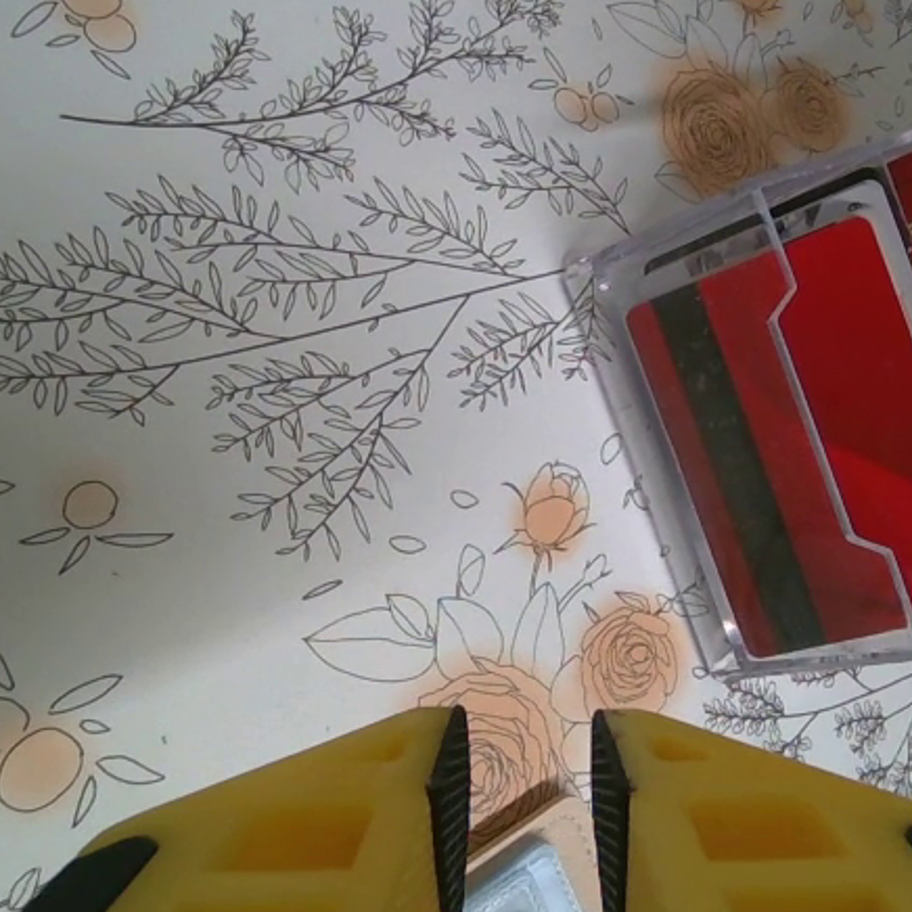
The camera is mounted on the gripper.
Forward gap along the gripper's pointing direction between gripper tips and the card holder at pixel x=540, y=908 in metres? 0.034 meters
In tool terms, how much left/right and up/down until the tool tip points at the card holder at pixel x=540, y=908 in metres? Right: 0.003 meters / down: 0.078 meters
